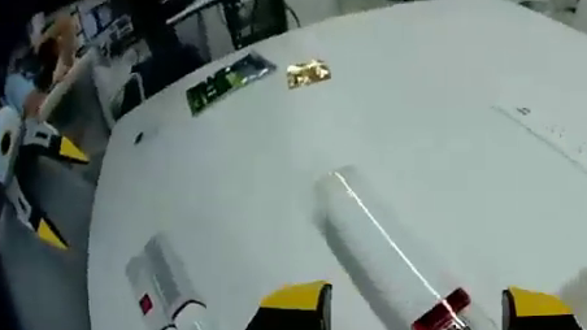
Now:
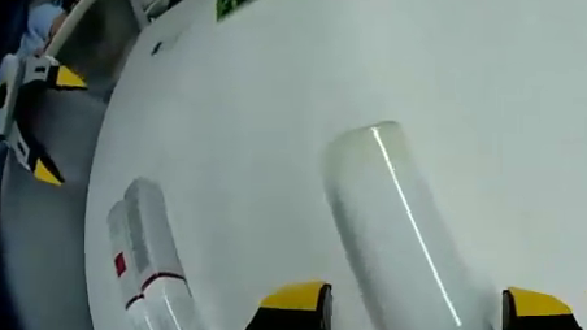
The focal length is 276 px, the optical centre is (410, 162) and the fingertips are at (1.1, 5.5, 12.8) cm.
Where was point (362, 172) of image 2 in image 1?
[340, 203]
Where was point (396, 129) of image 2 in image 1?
[355, 171]
